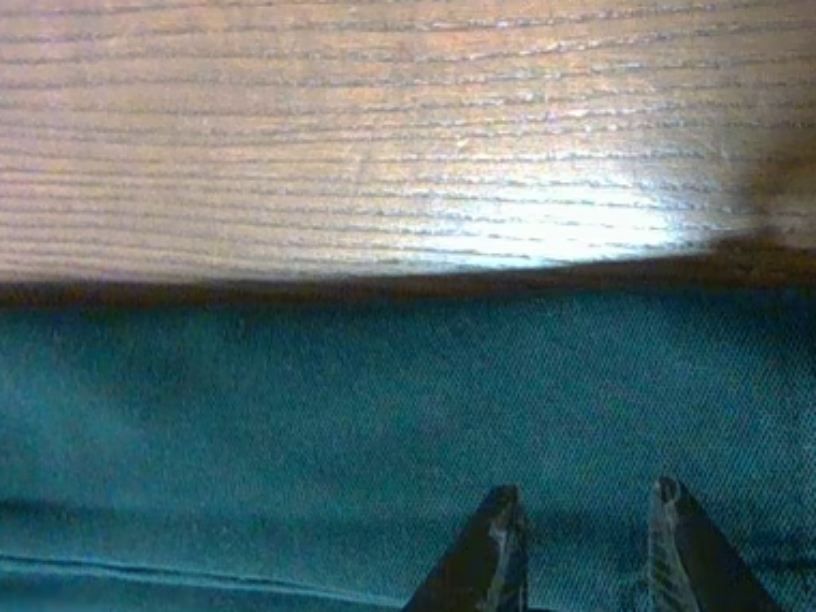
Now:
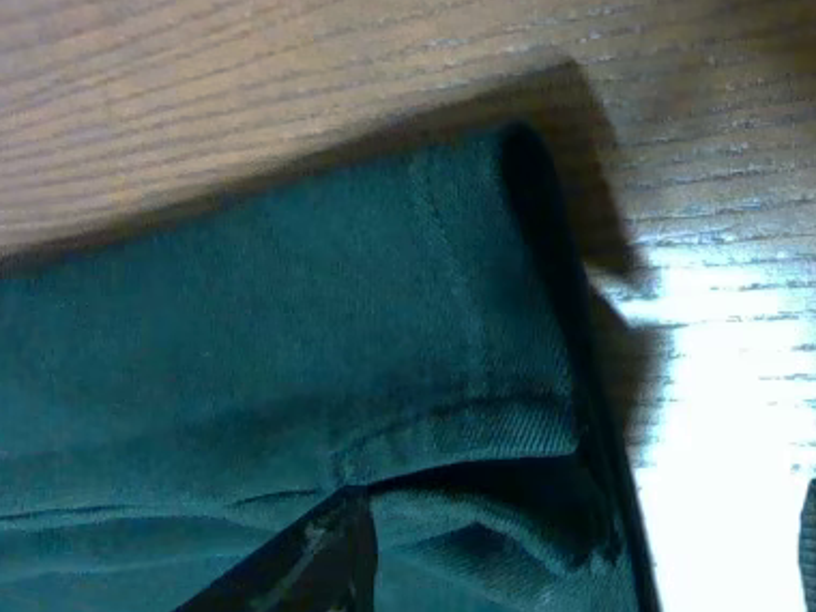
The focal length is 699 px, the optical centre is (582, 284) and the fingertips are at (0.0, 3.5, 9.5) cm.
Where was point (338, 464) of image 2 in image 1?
[631, 597]
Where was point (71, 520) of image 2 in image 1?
[205, 583]
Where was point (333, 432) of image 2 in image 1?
[624, 561]
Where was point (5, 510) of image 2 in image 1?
[127, 561]
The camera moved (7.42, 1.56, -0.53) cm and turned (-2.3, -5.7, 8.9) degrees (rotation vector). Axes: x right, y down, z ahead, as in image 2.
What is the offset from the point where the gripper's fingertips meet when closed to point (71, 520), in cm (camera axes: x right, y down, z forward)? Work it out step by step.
Same point in image 1: (205, 583)
Lens distortion: small
Without the rotation = (205, 583) rotated by (2.3, 5.7, -8.9) degrees = (340, 584)
Shift in x = 340 - 71 = 269 px
Pixels from centre = 340 - 582 = -242 px
Depth = (focal length * move right - pixels from centre * move ahead) / shift = (699 * 7.42 - (-242) * (-0.53)) / 269 = (5186.58 - 128.26) / 269 = 5058.32 / 269 = 18.8 cm
Right of the camera: about -13.9 cm
Down from the camera: about 6.4 cm
From the fingertips = (right, down, depth) - fingertips = (-13.9, 6.4, 18.8) - (0.0, 3.5, 9.5) = (-13.9, 2.9, 9.3) cm
Between the fingers? no
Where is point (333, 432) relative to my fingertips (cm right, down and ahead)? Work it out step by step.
Same point in image 1: (624, 561)
Lens distortion: small
Without the rotation = (624, 561) rotated by (2.3, 5.7, -8.9) degrees = (733, 518)
Shift in x = 733 - 333 = 400 px
Pixels from centre = 733 - 582 = 151 px
Depth = (focal length * move right - pixels from centre * move ahead) / shift = (699 * 7.42 - 151 * (-0.53)) / 400 = (5186.58 - (-80.03)) / 400 = 5266.61 / 400 = 13.2 cm
Right of the camera = (x - centre x) * depth / focal length = (333 - 582) * 13.2 / 699 = -4.7 cm
Down from the camera = (y - centre y) * depth / focal length = (432 - 284) * 13.2 / 699 = 2.8 cm
From the fingertips = (right, down, depth) - fingertips = (-4.7, 2.8, 13.2) - (0.0, 3.5, 9.5) = (-4.7, -0.7, 3.7) cm
Between the fingers? no
